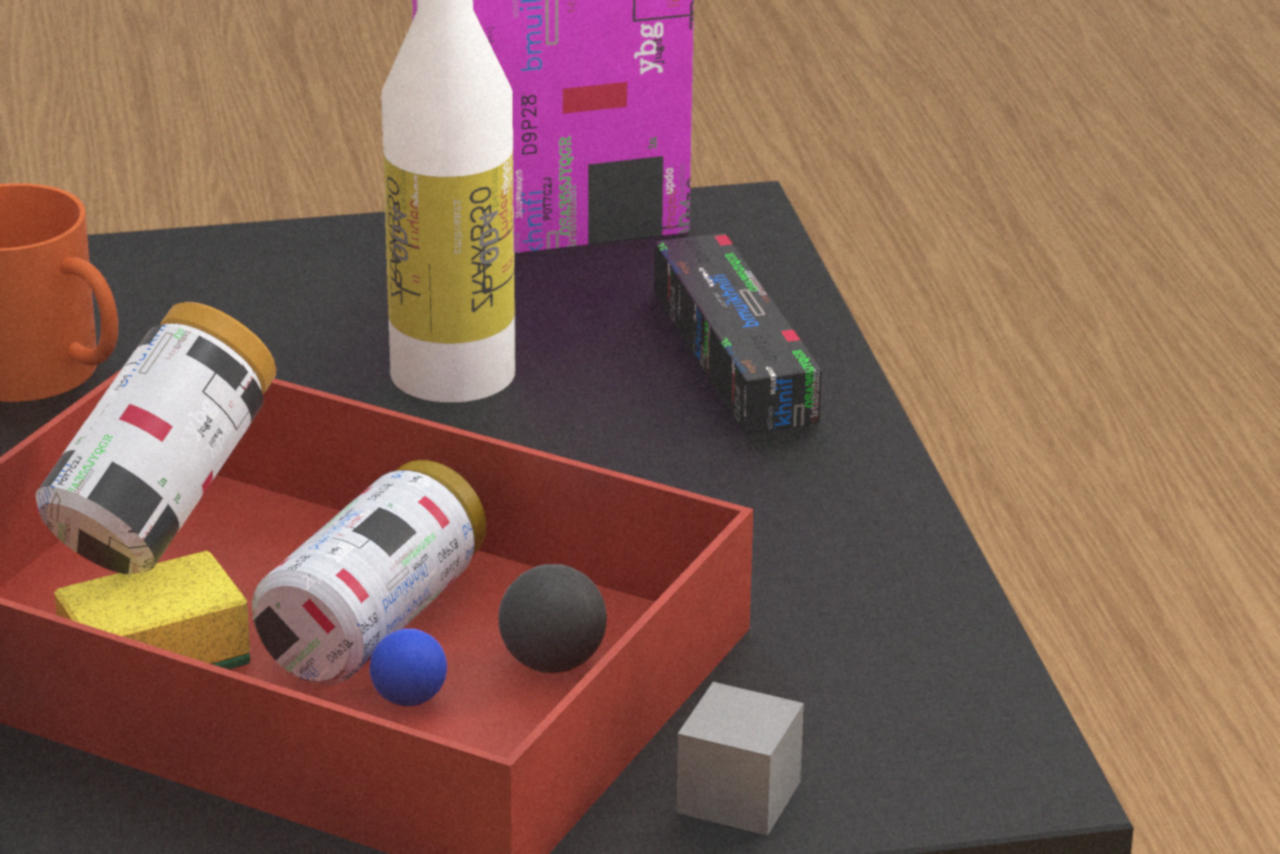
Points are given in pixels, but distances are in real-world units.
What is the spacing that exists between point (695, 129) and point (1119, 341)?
74.9cm

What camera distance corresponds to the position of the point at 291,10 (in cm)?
456.5

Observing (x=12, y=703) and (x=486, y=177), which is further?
(x=486, y=177)

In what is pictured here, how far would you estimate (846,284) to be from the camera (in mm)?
3850

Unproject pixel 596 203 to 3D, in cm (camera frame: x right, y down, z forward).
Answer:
(-2.9, -14.6, 212.0)

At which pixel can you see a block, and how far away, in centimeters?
[739, 758], 156.3 centimeters

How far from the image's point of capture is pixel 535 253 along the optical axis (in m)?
2.122

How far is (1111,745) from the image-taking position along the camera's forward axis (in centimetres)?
303.7

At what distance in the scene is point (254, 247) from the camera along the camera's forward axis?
2.126m

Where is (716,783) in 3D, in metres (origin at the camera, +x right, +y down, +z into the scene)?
(0.037, 0.174, 1.576)

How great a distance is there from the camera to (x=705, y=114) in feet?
14.012

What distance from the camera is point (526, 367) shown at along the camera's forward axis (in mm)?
1988

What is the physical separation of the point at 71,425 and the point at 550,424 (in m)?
0.296

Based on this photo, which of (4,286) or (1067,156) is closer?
(4,286)

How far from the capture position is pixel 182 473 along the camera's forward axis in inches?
65.78

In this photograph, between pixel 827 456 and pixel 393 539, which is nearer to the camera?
pixel 393 539

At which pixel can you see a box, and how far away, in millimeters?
(737, 333), 1950 millimeters

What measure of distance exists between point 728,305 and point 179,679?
52.9 cm

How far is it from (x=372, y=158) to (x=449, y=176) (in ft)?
7.509
